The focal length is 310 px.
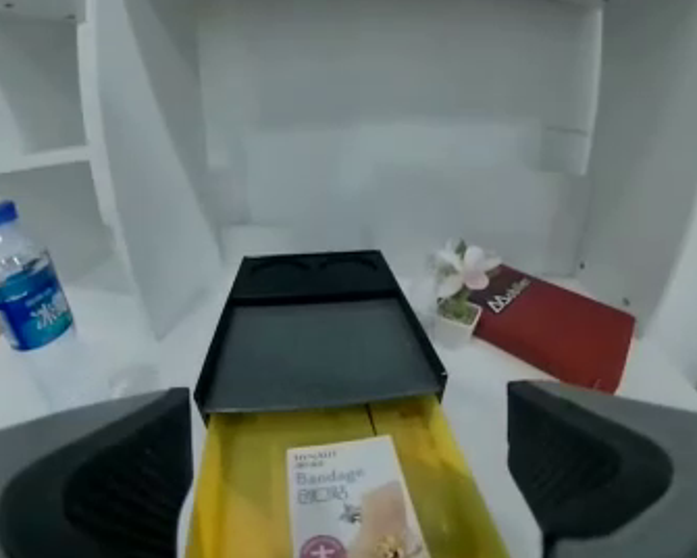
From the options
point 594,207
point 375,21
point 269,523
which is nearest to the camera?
point 269,523

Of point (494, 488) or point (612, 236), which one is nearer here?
point (494, 488)

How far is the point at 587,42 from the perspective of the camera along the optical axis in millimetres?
367

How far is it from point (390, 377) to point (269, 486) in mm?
134

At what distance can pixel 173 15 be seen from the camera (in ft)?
1.016

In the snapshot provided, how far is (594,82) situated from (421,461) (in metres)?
0.636

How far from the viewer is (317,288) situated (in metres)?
0.376

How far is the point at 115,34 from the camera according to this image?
229mm

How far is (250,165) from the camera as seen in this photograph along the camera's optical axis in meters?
0.511

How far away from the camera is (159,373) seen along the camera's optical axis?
338 mm

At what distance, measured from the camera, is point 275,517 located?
0.690 feet

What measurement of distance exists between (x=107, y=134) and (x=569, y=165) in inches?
27.18

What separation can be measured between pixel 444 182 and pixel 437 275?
24.1 cm

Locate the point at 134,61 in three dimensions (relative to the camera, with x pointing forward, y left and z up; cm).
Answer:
(26.9, 24.9, 24.1)

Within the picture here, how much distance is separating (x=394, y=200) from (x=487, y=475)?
423 mm

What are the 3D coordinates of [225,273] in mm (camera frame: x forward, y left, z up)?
(550, 222, 7)

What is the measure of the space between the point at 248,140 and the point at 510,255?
510 mm

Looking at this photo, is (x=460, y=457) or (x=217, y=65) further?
(x=217, y=65)

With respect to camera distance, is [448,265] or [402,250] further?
[402,250]

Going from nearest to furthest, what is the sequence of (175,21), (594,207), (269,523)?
(269,523) < (175,21) < (594,207)

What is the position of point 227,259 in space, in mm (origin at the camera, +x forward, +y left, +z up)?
(570, 227, 34)

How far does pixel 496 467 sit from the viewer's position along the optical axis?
0.796 feet

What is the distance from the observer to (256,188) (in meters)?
0.532
